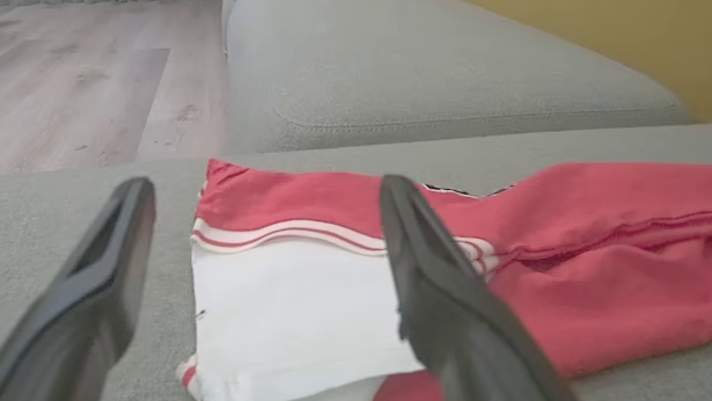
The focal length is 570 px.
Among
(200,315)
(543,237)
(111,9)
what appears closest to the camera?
(200,315)

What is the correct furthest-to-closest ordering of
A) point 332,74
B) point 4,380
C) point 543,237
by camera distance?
point 332,74 > point 543,237 > point 4,380

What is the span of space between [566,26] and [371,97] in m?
0.567

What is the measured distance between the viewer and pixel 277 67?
31.68 inches

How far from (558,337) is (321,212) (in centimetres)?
12.5

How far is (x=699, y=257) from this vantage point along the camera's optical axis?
0.303 meters

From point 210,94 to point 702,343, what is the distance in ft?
5.362

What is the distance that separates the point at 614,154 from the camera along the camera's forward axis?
478 millimetres

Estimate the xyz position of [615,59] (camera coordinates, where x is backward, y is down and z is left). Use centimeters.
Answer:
(-95.4, -22.7, -41.0)

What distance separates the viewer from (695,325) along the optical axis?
27.7cm

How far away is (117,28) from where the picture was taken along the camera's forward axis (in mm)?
2629

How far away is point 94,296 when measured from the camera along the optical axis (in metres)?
0.074

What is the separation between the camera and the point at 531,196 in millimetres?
334

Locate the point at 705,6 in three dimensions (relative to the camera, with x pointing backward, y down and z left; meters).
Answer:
(-0.779, -0.254, -0.451)

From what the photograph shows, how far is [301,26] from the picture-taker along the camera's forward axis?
38.30 inches

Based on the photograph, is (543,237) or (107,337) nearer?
(107,337)

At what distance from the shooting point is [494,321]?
7.6cm

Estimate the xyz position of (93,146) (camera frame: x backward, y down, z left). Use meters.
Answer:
(-1.352, -0.135, 0.667)

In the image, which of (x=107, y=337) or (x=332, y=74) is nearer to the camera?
(x=107, y=337)

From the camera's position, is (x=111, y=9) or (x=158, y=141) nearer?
(x=158, y=141)

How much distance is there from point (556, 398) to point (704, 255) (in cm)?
28.1

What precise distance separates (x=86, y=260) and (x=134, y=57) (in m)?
2.269

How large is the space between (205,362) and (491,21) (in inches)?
38.02
